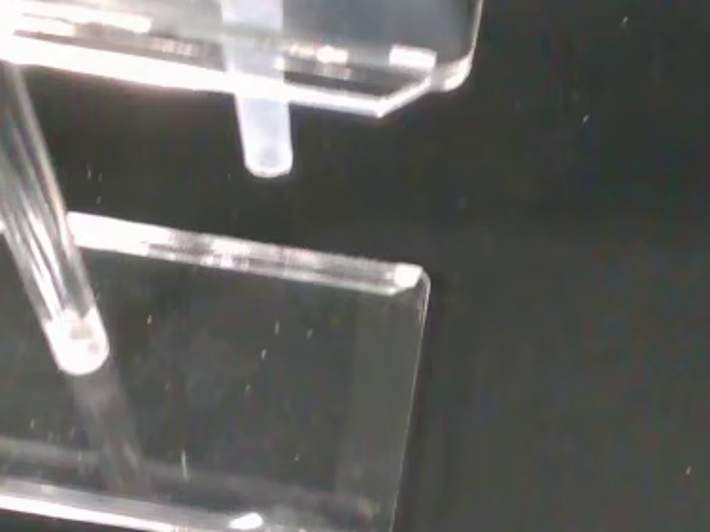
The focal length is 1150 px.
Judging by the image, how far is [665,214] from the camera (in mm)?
386

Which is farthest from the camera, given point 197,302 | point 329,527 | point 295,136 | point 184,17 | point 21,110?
point 295,136

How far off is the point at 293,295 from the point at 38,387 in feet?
0.268

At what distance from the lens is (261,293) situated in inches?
14.20

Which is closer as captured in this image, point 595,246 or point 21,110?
point 21,110

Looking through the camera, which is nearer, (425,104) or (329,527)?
(329,527)

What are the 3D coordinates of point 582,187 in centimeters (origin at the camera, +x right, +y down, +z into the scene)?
(7.6, -2.6, 39.1)

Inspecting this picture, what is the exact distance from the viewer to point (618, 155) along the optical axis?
399mm

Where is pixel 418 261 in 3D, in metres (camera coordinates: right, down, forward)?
(0.020, -0.002, 0.372)

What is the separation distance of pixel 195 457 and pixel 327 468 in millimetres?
38

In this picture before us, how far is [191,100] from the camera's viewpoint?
40.7 centimetres

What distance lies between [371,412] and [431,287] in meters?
0.050

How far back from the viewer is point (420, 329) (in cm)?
35.6

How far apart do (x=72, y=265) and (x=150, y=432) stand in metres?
0.059

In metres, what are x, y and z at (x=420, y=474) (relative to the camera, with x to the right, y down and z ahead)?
(0.019, 0.060, 0.330)

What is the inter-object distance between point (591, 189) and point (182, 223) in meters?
0.137

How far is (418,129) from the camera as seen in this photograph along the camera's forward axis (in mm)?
403

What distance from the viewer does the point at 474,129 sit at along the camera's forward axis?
0.404 metres

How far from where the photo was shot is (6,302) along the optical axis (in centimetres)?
35.5

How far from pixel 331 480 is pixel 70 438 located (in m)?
0.076

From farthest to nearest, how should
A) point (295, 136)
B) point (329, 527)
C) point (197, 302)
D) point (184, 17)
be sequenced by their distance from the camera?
1. point (295, 136)
2. point (197, 302)
3. point (329, 527)
4. point (184, 17)

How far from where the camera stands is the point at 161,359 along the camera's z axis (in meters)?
0.346

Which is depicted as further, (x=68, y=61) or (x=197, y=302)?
(x=197, y=302)
